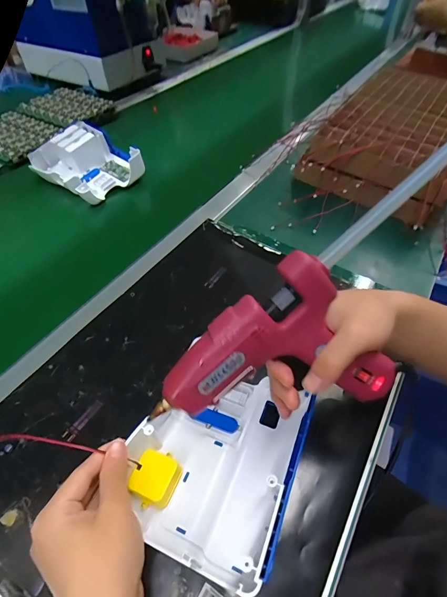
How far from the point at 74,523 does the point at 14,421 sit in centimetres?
16.7

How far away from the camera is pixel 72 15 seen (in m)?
0.775

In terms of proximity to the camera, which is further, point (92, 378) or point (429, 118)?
point (429, 118)

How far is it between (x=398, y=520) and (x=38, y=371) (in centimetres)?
49.6

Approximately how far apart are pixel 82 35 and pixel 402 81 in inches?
30.15

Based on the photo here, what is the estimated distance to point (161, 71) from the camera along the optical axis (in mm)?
1021

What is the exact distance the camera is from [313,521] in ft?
1.005

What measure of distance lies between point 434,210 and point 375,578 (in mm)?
526

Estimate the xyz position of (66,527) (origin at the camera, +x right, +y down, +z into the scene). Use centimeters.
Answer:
(-10.7, 15.7, 23.0)

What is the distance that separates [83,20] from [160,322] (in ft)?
2.623

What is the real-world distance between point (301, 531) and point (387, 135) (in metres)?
0.616

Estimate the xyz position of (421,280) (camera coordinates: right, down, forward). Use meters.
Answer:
(0.314, -0.028, 0.531)

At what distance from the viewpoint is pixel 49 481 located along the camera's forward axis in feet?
1.047

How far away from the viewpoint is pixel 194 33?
49.65 inches

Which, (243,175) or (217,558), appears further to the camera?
(243,175)

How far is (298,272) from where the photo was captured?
0.745ft

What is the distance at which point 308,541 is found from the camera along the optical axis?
29.5 cm

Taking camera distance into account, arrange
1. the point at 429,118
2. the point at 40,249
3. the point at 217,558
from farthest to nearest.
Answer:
the point at 40,249 > the point at 429,118 > the point at 217,558

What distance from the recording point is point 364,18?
2053 mm

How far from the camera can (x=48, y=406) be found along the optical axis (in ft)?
1.194

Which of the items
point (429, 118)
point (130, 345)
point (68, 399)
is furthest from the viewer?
point (429, 118)

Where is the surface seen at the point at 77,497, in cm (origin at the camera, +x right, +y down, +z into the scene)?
(-10.9, 14.8, 25.0)

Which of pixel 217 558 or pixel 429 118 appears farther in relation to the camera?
pixel 429 118
